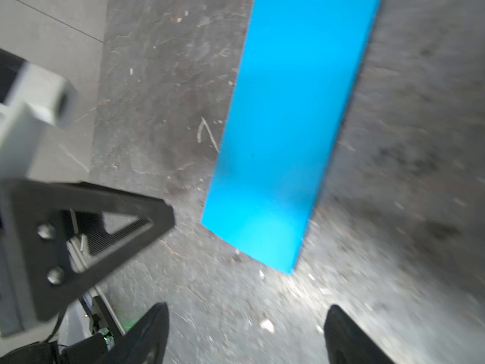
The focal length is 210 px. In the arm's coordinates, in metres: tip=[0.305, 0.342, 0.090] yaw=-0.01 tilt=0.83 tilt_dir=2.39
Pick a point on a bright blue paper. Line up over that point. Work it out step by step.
Bright blue paper: pixel (307, 37)
Spot straight below the gripper: (311, 271)
Offset right in the picture ≈ 0.004 m
Offset up in the picture ≈ 0.157 m
Picture right, in the arm's axes = (cos(yaw), sin(yaw)) = (cos(-0.01), sin(-0.01)) = (1.000, -0.010)
Picture up, in the arm's axes = (-sin(yaw), cos(yaw)) = (0.010, 1.000)
Move = offset right * picture right + offset up * picture up = 0.004 * (1.000, -0.010) + 0.157 * (0.010, 1.000) = (0.006, 0.157) m
Goal = tip + move = (0.305, 0.342) + (0.006, 0.157) = (0.311, 0.499) m
Length of the move = sqrt(0.006^2 + 0.157^2) = 0.157 m
Lined up already (within 0.02 m)? 0.157 >= 0.02, so no
